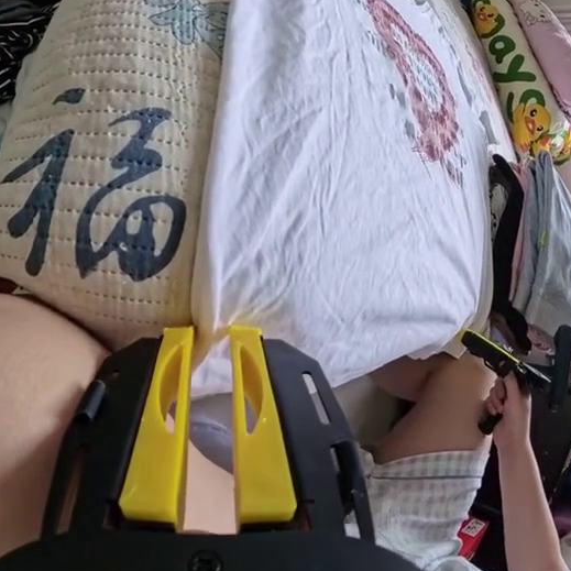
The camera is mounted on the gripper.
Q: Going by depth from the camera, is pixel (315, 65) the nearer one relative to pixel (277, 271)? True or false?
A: false
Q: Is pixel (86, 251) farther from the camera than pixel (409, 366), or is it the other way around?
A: pixel (409, 366)
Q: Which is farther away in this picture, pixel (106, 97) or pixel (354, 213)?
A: pixel (354, 213)
